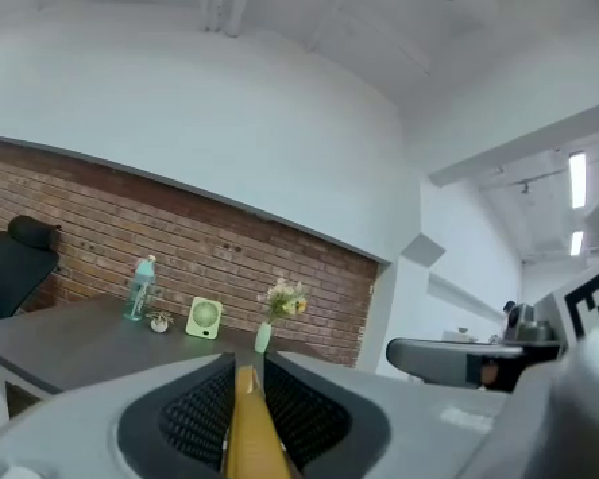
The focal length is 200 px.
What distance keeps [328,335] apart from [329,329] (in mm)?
38

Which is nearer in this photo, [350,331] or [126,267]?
[126,267]

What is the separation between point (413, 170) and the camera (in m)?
1.582

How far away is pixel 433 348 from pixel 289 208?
1.086 m

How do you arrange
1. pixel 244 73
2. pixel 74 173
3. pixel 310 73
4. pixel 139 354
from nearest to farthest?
pixel 139 354
pixel 74 173
pixel 244 73
pixel 310 73

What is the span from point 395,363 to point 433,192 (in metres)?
1.822

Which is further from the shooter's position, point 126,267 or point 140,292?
point 126,267

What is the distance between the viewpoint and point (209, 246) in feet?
3.487

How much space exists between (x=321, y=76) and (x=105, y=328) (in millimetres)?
2191

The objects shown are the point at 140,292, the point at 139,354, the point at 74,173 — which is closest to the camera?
the point at 139,354

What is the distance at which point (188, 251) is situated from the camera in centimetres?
100.1

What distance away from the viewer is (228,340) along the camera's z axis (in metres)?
0.810

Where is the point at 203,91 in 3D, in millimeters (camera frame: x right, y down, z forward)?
(-558, -956, 1041)

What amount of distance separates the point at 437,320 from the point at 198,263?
2.338 m

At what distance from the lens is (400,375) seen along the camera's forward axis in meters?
1.338

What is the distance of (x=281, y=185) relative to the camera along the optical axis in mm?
1175

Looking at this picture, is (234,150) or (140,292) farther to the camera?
(234,150)

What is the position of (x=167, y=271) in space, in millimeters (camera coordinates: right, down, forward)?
(-699, 170, 933)

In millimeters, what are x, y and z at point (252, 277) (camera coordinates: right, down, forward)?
(-268, 222, 1152)

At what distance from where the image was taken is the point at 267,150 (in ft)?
3.847

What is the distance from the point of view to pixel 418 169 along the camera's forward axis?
61.32 inches

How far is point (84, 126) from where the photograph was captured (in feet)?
2.228

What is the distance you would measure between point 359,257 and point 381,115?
1.383 m
